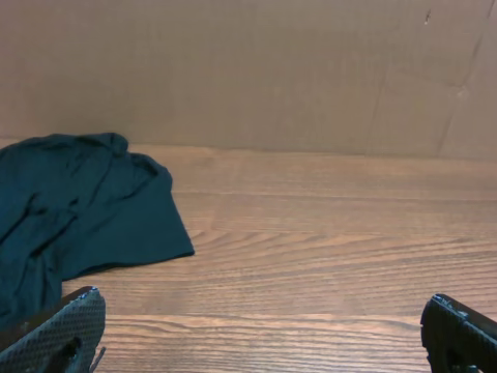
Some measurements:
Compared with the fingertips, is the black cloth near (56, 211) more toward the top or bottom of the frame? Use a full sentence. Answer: The black cloth near (56, 211) is nearer the top of the frame than the fingertips.
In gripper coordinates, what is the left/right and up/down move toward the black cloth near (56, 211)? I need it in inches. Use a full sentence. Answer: The alignment correction needed for the black cloth near (56, 211) in the gripper's own frame is 9.3 inches to the left and 4.7 inches down.
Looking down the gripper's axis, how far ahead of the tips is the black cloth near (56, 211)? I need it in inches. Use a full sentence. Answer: Projected onto the approach axis, the distance from the fingertips to the black cloth comes to 10.1 inches.
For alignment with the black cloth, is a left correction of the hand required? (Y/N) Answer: Y.
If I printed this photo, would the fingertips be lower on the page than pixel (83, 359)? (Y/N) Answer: N.
